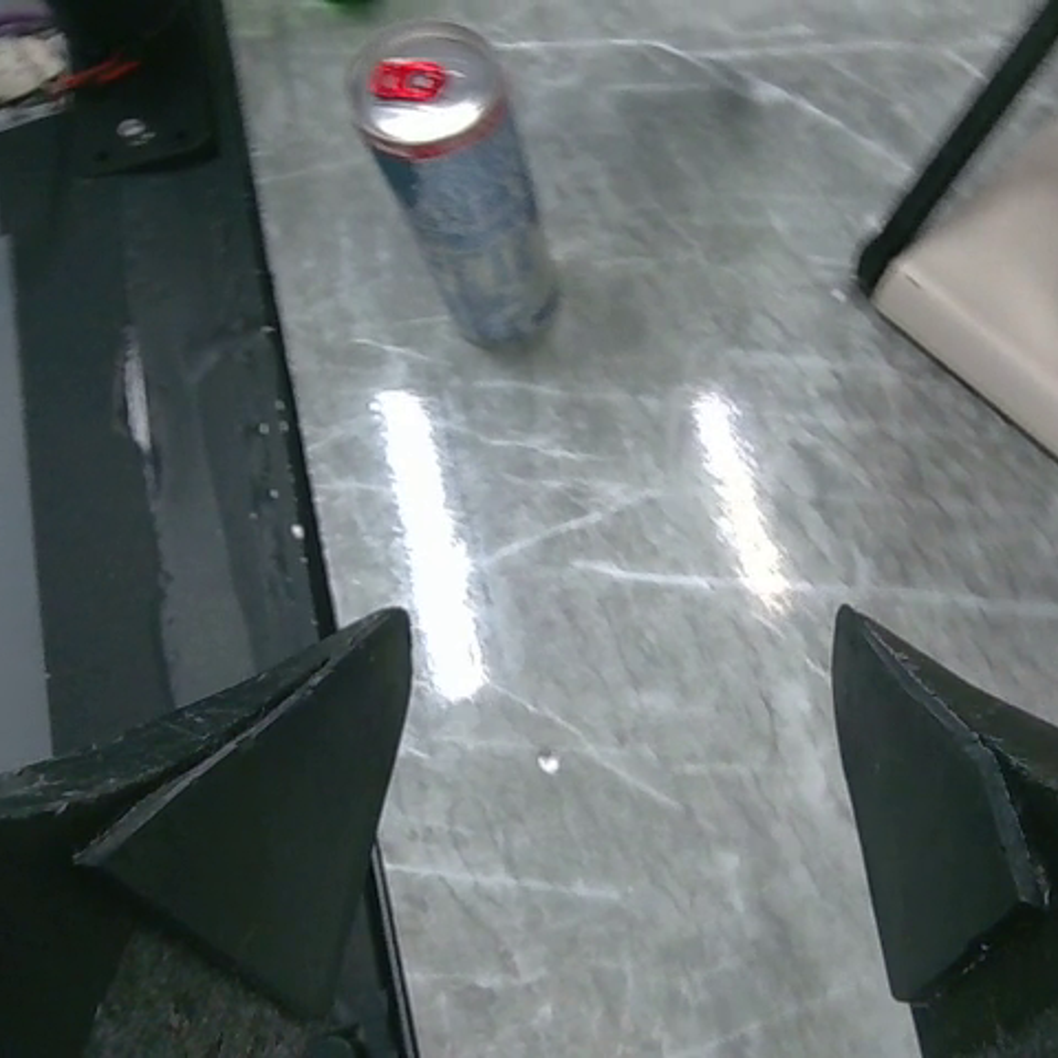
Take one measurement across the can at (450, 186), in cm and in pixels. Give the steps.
Actual size ≈ 4.6 cm
Opposite edges: (399, 200), (525, 166)
Apparent size = √((525 - 399)² + (200 - 166)²) = 131 px
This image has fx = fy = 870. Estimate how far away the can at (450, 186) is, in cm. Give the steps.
Distance from the camera = focal length × actual size / apparent size = 870 × 4.6 / 131 = 30.5 cm
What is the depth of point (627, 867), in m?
0.333
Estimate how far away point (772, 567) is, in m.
0.365
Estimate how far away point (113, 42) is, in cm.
44.4
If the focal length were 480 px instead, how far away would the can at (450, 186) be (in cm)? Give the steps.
Distance from the camera = focal length × actual size / apparent size = 480 × 4.6 / 131 = 16.9 cm
